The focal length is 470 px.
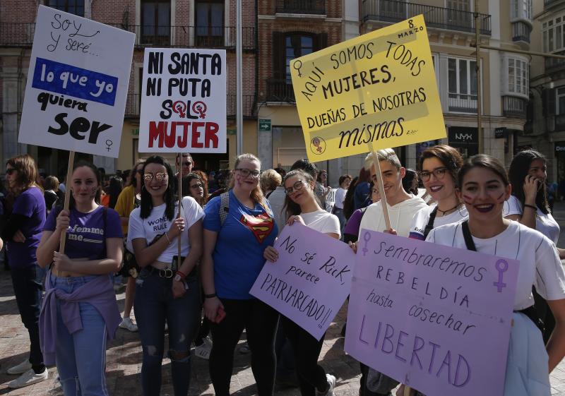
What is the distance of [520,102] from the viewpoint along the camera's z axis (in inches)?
890

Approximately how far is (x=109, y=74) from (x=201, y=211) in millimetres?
1169

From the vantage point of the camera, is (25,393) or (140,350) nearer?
(25,393)

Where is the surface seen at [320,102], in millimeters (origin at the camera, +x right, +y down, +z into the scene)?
(260, -643, 3158)

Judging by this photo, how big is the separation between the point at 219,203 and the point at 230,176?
43cm

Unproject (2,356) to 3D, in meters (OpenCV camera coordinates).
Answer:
(-2.84, 1.61, 4.74)

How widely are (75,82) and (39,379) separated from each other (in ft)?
8.69

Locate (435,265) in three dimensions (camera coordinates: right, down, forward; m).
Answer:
(0.72, 0.32, 2.22)

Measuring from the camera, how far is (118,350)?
16.2 ft

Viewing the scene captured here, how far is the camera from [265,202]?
3.53m

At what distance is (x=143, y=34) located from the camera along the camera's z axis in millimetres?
19281

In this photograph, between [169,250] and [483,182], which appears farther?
[169,250]

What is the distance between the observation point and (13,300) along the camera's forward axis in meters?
7.05

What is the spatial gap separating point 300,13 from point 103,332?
18.5m

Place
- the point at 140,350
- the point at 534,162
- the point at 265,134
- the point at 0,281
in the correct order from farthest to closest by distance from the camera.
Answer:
1. the point at 265,134
2. the point at 0,281
3. the point at 140,350
4. the point at 534,162

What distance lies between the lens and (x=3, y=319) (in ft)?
19.9

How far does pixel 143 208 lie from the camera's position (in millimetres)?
3418

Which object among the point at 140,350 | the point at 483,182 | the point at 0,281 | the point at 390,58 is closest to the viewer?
the point at 483,182

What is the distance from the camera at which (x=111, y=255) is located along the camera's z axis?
121 inches

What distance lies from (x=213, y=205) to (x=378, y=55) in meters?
1.49

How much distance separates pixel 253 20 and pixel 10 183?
17.2 m

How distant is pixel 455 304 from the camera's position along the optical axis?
2.11 metres

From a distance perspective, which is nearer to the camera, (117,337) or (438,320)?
(438,320)
